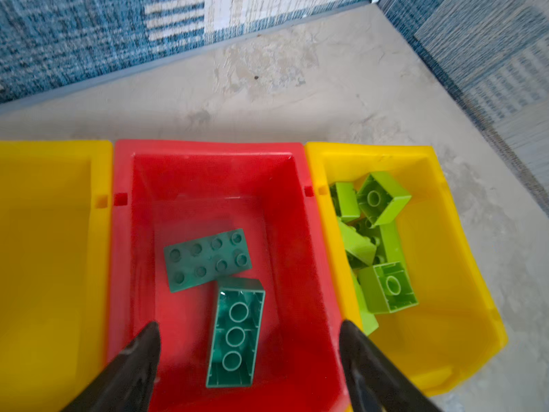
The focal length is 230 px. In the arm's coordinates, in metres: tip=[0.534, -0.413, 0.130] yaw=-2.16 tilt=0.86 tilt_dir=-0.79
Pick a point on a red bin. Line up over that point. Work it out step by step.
Red bin: at (211, 146)
Spot straight below the gripper: (223, 318)
Offset right in the image ~ -0.017 m
Offset up in the image ~ 0.094 m
Image right, in the arm's axes = (cos(yaw), sin(yaw)) = (cos(-2.16), sin(-2.16)) = (-0.556, -0.831)
Image up, in the arm's axes = (-sin(yaw), cos(yaw)) = (0.831, -0.556)
Move = offset right * image right + offset up * image up = -0.017 * (-0.556, -0.831) + 0.094 * (0.831, -0.556) = (0.088, -0.038) m
New position = tip + move = (0.534, -0.413) + (0.088, -0.038) = (0.622, -0.451) m
Length of the move = sqrt(0.088**2 + (-0.038)**2) = 0.096 m
Already lined up (within 0.02 m)? 0.096 >= 0.02, so no
